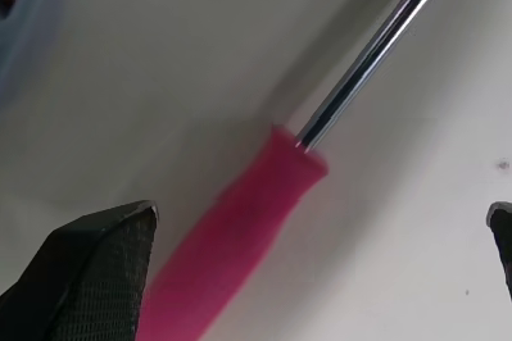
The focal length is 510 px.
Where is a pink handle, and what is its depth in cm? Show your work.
Location: (229, 242)
Edges: (183, 241), (242, 285)
Size in the image = √((242 − 183)² + (285 − 241)²) = 74 px
Actual size ≈ 1.9 cm
Depth = focal length × actual size / size in the image = 510 × 1.9 / 74 = 13.1 cm
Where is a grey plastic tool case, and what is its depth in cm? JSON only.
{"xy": [0, 39], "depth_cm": 11.0}
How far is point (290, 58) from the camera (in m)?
0.126
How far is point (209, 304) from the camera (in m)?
0.131
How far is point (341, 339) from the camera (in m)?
0.147
